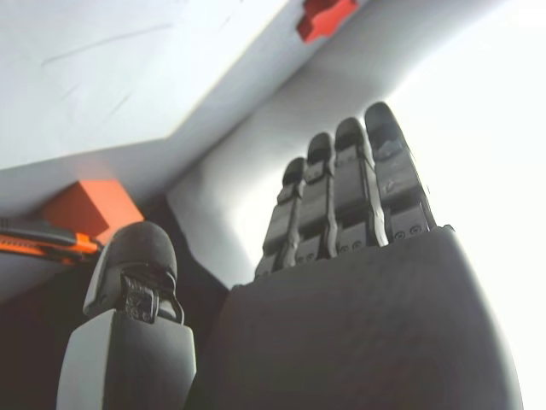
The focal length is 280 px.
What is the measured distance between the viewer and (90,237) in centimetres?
30.7

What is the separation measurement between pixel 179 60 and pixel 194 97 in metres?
0.066

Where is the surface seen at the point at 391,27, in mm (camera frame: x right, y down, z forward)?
(109, -210, 308)

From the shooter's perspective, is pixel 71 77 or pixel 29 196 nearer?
pixel 71 77

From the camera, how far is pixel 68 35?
12.7 cm

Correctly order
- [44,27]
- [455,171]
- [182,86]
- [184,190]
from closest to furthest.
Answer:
1. [44,27]
2. [182,86]
3. [455,171]
4. [184,190]

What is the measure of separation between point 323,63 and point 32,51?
304 millimetres

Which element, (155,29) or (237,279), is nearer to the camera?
(155,29)

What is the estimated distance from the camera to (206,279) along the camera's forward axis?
0.592m

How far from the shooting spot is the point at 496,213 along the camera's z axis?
0.336m

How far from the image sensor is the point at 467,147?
322 millimetres

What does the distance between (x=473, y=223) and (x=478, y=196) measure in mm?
35

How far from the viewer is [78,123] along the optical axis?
193 millimetres

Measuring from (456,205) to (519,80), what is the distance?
14.5cm

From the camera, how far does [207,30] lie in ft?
0.605

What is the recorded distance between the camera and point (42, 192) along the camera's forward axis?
25.9 centimetres

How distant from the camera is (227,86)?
28.5 cm

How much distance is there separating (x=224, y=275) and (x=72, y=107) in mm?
439

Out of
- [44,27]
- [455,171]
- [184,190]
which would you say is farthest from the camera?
[184,190]

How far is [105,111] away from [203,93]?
9.3cm

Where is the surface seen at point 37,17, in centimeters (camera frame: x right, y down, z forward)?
(-10.5, -8.2, 11.1)

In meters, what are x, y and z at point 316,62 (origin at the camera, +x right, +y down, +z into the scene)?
(0.031, -0.198, 0.358)

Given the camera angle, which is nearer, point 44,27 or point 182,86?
point 44,27
